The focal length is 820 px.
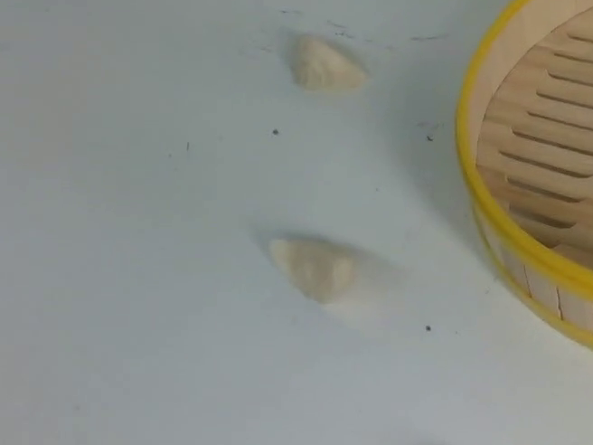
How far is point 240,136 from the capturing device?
533 mm

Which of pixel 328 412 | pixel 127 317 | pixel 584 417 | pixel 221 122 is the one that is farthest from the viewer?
pixel 221 122

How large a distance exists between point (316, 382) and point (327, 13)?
0.269 m

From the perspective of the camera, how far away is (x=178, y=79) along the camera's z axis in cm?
58.5

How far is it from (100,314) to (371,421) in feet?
0.609

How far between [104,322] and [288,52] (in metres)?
0.215

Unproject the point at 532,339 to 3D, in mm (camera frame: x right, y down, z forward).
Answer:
(115, 57, 390)

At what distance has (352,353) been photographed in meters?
0.421

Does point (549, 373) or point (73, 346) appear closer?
point (549, 373)

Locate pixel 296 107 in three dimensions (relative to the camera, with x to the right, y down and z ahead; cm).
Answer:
(0.0, -7.4, 52.9)

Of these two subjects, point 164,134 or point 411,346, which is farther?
point 164,134

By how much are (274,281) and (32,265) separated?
0.561ft

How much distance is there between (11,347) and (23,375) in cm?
2.4

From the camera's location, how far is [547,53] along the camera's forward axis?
0.442m

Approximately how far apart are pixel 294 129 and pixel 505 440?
23.9 cm

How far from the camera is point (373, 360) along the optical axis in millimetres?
415

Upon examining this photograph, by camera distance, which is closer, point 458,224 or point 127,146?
point 458,224

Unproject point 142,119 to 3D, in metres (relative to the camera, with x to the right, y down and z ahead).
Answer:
(-0.105, -0.070, 0.576)

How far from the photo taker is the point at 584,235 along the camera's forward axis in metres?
0.376

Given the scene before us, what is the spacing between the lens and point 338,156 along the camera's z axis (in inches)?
19.51

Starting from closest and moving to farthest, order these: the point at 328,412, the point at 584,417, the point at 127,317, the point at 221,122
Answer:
the point at 584,417
the point at 328,412
the point at 127,317
the point at 221,122

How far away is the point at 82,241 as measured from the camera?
0.533m

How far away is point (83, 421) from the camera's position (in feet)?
1.507
